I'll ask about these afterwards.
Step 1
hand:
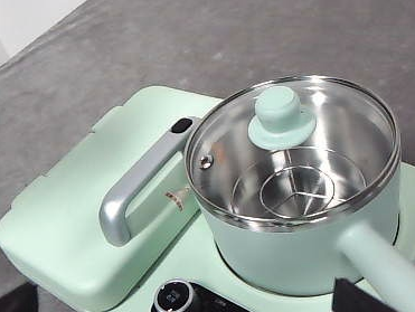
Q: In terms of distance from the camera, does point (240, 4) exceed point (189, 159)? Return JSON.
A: {"answer": true}
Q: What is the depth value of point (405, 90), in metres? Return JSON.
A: {"answer_m": 0.605}
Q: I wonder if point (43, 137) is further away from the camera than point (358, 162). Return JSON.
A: {"answer": true}
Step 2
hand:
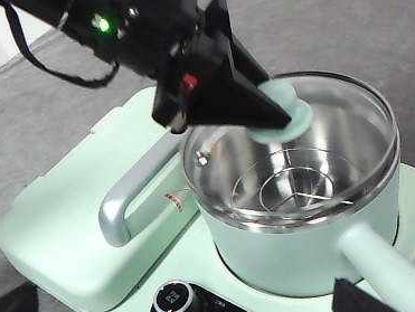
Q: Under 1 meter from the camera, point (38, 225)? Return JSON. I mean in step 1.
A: {"answer": true}
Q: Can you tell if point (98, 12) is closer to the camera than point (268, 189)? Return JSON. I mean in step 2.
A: {"answer": true}
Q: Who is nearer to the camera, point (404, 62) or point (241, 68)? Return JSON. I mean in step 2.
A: {"answer": "point (241, 68)"}
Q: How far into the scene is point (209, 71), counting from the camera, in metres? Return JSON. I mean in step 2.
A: {"answer_m": 0.309}
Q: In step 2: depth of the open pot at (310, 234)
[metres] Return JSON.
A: {"answer_m": 0.334}
